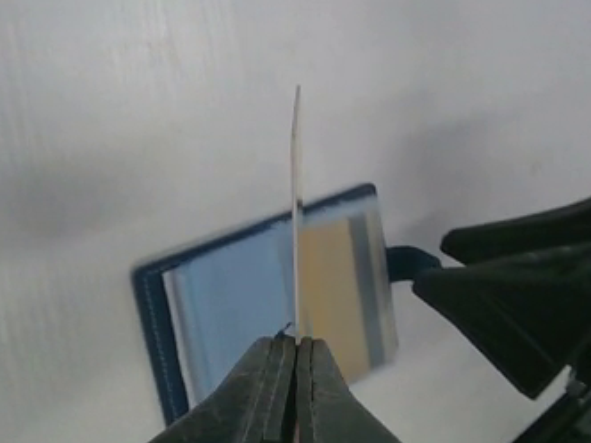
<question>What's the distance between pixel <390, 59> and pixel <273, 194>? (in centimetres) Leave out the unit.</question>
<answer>11.7</answer>
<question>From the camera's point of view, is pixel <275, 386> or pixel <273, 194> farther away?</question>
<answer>pixel <273, 194></answer>
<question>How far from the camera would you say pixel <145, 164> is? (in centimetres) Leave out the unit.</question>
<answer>28.8</answer>
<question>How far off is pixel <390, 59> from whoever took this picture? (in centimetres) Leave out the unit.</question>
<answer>39.7</answer>
